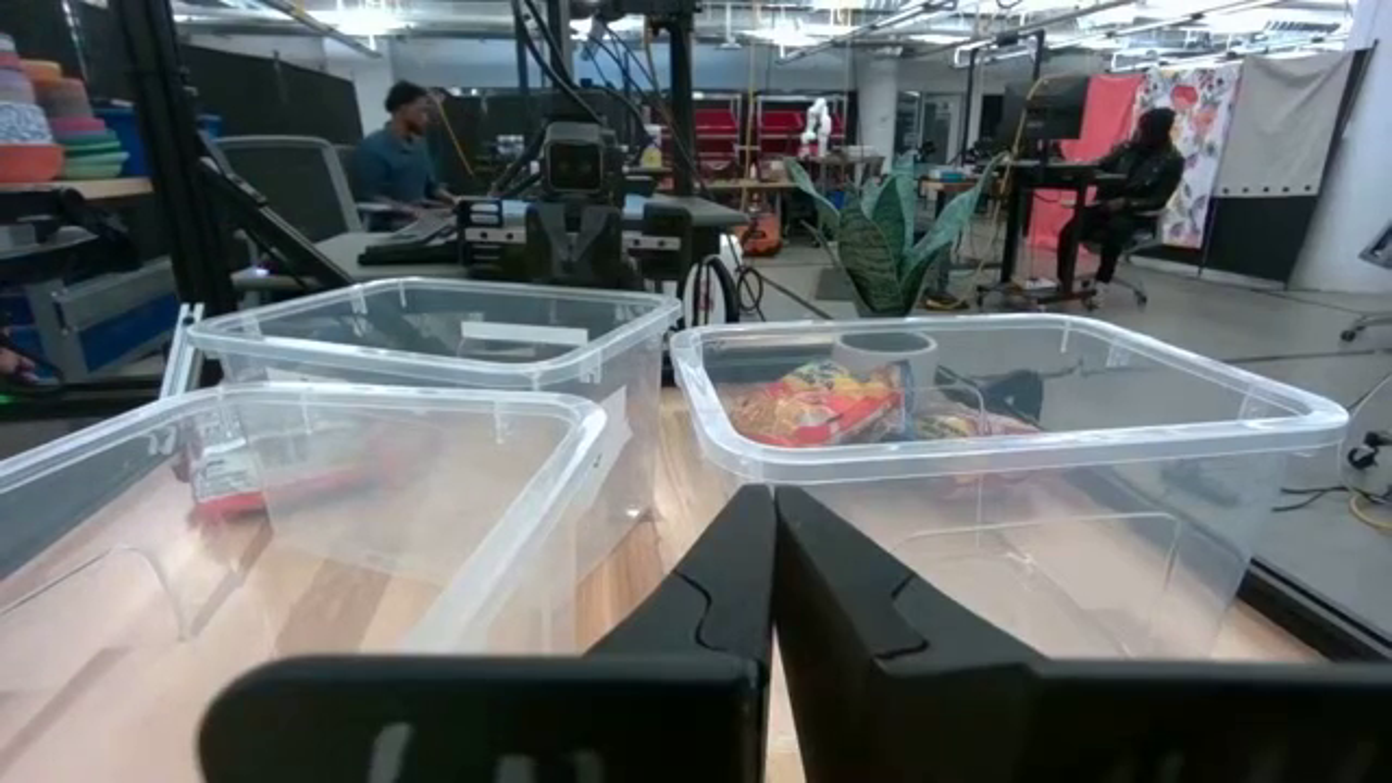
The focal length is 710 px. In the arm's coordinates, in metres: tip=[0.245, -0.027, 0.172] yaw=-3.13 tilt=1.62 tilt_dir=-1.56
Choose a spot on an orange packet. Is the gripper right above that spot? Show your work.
Orange packet: at (816, 403)
Spot straight below the gripper: below the image
Error right in the image ≈ 0.052 m
Error up in the image ≈ 0.288 m
Image right, in the arm's axes = (cos(yaw), sin(yaw)) = (cos(-3.13), sin(-3.13)) = (-1.000, -0.012)
Image up, in the arm's axes = (-sin(yaw), cos(yaw)) = (0.012, -1.000)
Move = error right * image right + error up * image up = 0.052 * (-1.000, -0.012) + 0.288 * (0.012, -1.000) = (-0.049, -0.289) m
Target = tip + move = (0.245, -0.027) + (-0.049, -0.289) = (0.196, -0.316) m
Length of the move = sqrt((-0.049)^2 + (-0.289)^2) = 0.293 m
Lined up (within 0.02 m)? 0.293 >= 0.02, so no
